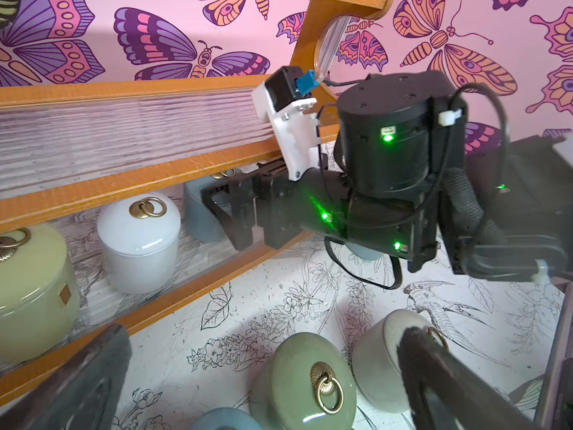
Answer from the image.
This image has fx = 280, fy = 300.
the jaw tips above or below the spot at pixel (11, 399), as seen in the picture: above
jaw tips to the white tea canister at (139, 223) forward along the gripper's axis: 5.9 in
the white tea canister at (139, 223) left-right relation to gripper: left
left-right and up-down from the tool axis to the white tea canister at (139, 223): left by 4.6 in; down by 2.3 in
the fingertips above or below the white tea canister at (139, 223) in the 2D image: below
